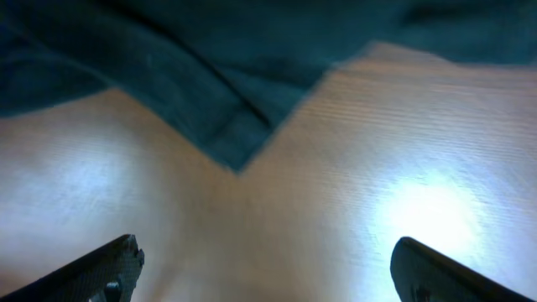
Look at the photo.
I'm aiming for the black garment seen at (219, 61): left or right from here? left
Tell me the along-axis distance from the gripper's tips to the black garment seen at (219, 61). In meters, please. 0.104 m
